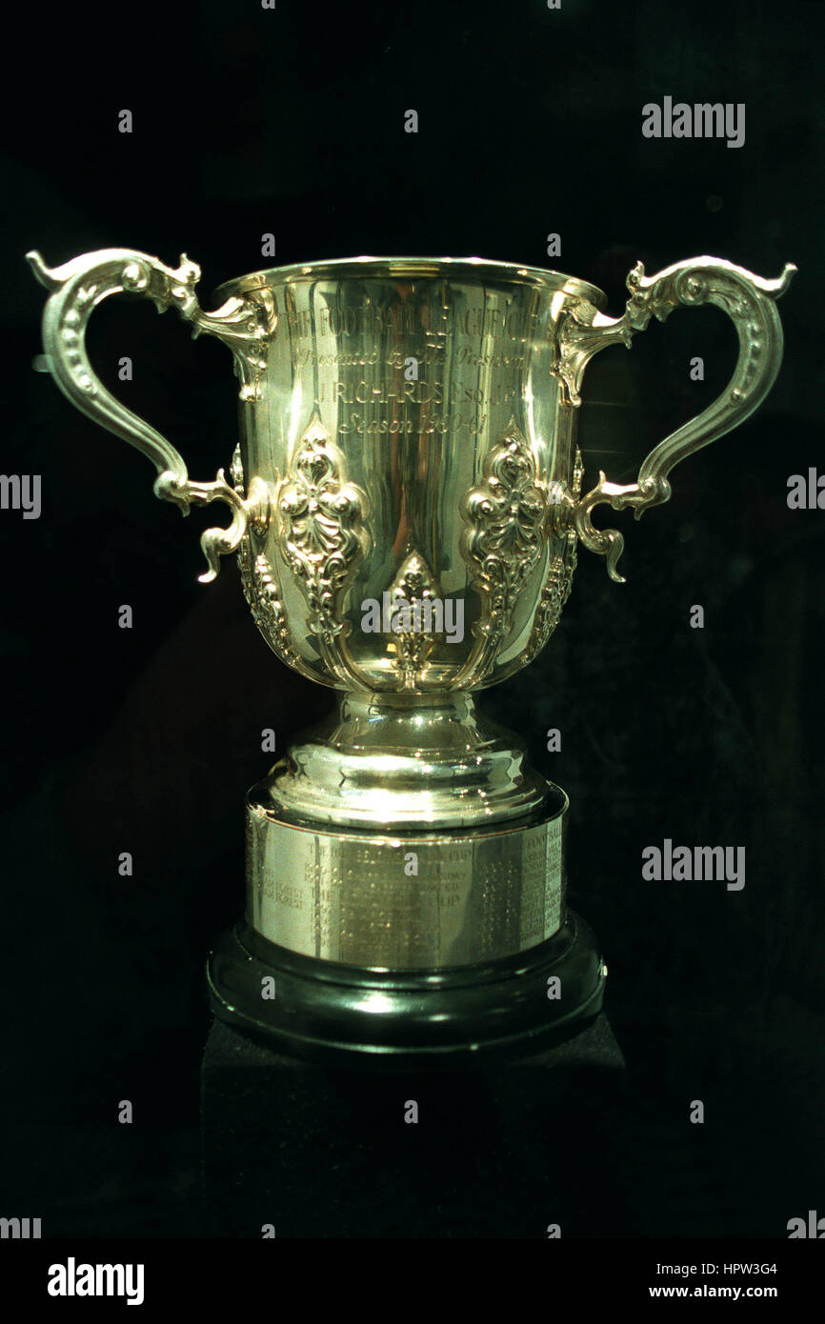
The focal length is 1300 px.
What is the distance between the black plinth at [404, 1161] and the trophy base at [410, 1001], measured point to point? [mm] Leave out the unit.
73
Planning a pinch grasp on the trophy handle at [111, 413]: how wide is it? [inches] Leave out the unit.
4.0
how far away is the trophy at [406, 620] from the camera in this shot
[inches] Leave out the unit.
23.9
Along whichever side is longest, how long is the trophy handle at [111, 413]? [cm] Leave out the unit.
14.7
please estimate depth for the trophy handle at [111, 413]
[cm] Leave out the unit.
60.2
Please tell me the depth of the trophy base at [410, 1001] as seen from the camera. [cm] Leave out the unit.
60.5
